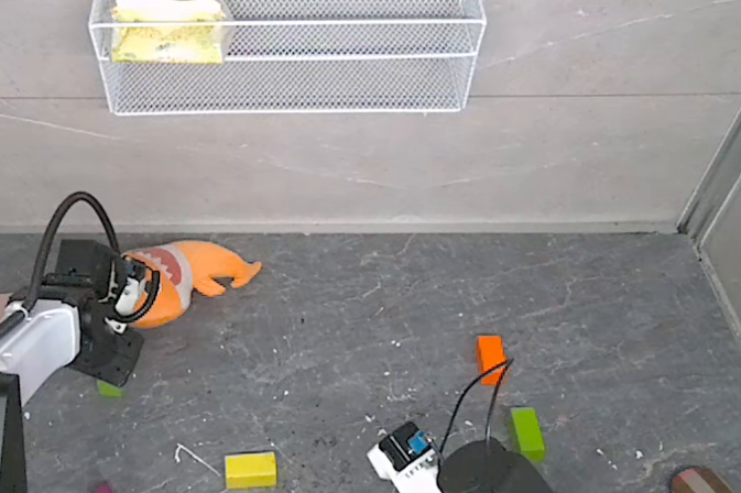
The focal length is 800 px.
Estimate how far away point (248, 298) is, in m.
1.15
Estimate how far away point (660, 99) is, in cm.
109.2
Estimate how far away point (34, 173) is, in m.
1.19
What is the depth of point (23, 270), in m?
1.19
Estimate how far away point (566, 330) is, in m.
1.11
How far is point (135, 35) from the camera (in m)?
0.88
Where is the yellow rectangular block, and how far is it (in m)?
(261, 471), 0.951 m
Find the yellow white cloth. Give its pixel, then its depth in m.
(152, 23), 0.884 m
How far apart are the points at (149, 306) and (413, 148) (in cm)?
47.6
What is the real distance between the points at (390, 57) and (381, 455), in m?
0.45
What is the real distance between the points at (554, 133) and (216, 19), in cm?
52.3
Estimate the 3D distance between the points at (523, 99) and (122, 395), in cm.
67.2
